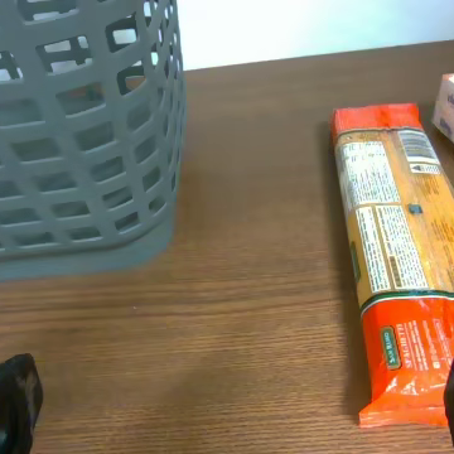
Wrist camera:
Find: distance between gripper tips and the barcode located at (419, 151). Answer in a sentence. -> The distance separating the barcode located at (419, 151) from the fingertips is 30.1 centimetres.
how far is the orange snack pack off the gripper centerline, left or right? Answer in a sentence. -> The side offset from the fingertips to the orange snack pack works out to 10.6 centimetres right.
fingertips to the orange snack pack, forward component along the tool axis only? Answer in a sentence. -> The axial distance from the jaws to the orange snack pack is 11.0 centimetres.
